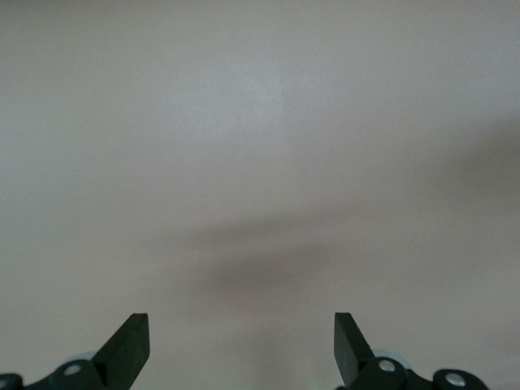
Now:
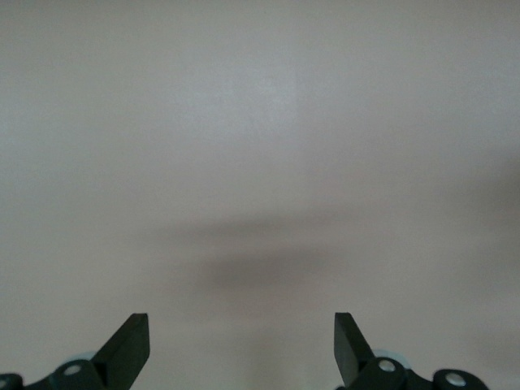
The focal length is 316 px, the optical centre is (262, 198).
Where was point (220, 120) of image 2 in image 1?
[207, 119]
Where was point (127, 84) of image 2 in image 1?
[112, 90]
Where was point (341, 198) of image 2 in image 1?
[333, 189]
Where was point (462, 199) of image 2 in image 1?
[455, 182]
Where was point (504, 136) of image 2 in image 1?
[493, 115]
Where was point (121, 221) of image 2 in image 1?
[116, 226]
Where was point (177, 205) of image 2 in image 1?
[171, 206]
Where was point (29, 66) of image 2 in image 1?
[15, 78]
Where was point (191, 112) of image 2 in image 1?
[178, 113]
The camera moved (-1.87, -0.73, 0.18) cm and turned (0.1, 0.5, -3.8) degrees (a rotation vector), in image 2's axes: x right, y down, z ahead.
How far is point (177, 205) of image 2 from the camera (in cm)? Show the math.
Match in image 1: (171, 206)
Lens distortion: small
Without the rotation = (171, 206) rotated by (-0.1, -0.5, 3.8) degrees = (168, 200)
Shift in x = 168 - 177 = -9 px, too small to triangulate
Depth ~ 57.6 cm
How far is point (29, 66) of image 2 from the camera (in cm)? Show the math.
Match in image 1: (15, 78)
Lens distortion: small
Without the rotation = (15, 78) rotated by (-0.1, -0.5, 3.8) degrees = (19, 62)
Shift in x = 19 - 29 = -10 px
Pixels from centre = 19 - 262 = -243 px
Depth = (focal length * move right - pixels from centre * move ahead) / shift = (316 * (-1.87) - (-243) * 0.18) / (-10) = (-590.92 - (-43.74)) / (-10) = -547.18 / (-10) = 54.7 cm
